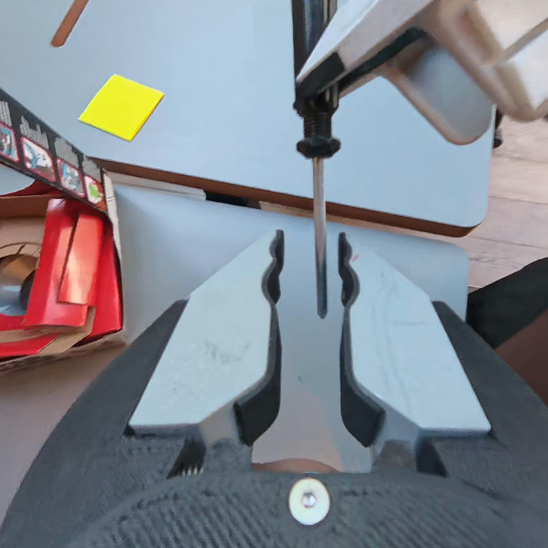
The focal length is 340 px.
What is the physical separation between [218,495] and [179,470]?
0.01m

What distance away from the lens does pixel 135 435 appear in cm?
6.7

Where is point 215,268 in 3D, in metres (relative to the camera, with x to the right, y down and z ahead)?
(-0.065, -0.007, 0.408)

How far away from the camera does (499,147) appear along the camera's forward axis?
1127 millimetres

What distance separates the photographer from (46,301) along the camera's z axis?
339 mm

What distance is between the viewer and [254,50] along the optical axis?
0.46 m

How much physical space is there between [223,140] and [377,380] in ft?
1.33

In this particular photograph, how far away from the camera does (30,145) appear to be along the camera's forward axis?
0.969ft

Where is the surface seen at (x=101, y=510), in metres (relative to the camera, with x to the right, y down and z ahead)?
(-0.026, 0.036, 0.056)

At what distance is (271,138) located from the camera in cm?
41.4

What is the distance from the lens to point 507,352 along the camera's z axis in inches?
10.46

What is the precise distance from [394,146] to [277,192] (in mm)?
152

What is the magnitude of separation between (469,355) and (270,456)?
32.0 centimetres

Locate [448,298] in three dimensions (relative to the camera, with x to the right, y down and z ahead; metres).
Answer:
(0.198, 0.027, 0.358)

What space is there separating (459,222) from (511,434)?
1.145ft

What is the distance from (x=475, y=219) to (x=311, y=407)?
0.27 m

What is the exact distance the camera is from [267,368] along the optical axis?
0.250ft

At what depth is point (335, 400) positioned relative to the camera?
34.9cm
